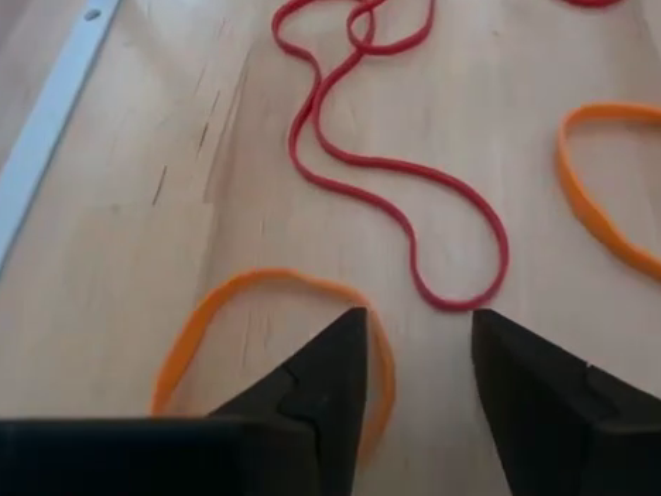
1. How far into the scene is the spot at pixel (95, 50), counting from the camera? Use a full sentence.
Relative to the camera, the spot at pixel (95, 50) sits at a depth of 19.3cm.
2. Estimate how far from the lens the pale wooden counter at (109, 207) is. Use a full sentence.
The depth of the pale wooden counter at (109, 207) is 15.2cm.
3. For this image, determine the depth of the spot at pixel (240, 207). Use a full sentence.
The spot at pixel (240, 207) is at a depth of 14.1cm.
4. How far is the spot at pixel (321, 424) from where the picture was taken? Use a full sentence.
The estimated depth of the spot at pixel (321, 424) from the camera is 6.2cm.
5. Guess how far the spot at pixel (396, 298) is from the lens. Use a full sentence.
In camera coordinates, the spot at pixel (396, 298) has a depth of 11.6cm.
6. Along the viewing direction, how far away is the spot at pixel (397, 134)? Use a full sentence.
The estimated depth of the spot at pixel (397, 134) from the camera is 14.1cm.
